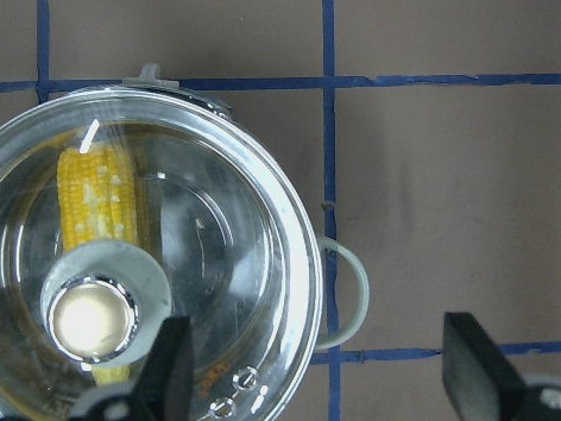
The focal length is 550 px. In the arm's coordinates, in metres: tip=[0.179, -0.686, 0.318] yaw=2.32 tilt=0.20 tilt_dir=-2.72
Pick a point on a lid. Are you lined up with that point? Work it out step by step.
Lid: at (118, 209)
Spot straight below the gripper: (276, 251)
Gap right in the picture ≈ -0.106 m
Gap up in the picture ≈ 0.028 m
Picture right, in the arm's axes = (cos(yaw), sin(yaw)) = (cos(2.32), sin(2.32)) = (-0.681, 0.732)
Picture up, in the arm's axes = (-sin(yaw), cos(yaw)) = (-0.732, -0.681)
Move = gap right × picture right + gap up × picture up = -0.106 × (-0.681, 0.732) + 0.028 × (-0.732, -0.681) = (0.052, -0.097) m
Target = tip + move = (0.179, -0.686) + (0.052, -0.097) = (0.231, -0.783) m
Distance to move = √(0.052² + (-0.097)²) = 0.110 m
Lined up (within 0.02 m)? 0.110 ≥ 0.02, so no
